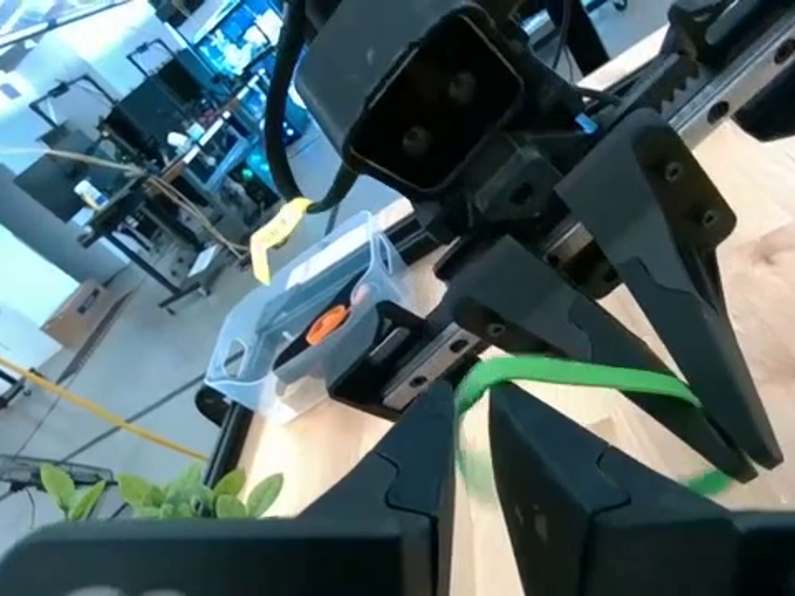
Which way should the end effector shift to line up with the plant located at (75, 502), left or right?
(A) right
(B) left
(B) left
how much further forward from the fingertips to the plant located at (75, 502)
(A) 4 cm
(B) 11 cm
(C) 3 cm
(D) 7 cm
(B) 11 cm
Should the arm shift up or down, in the image from its camera, to be aimed at the plant located at (75, 502)?
(A) down
(B) up
(A) down
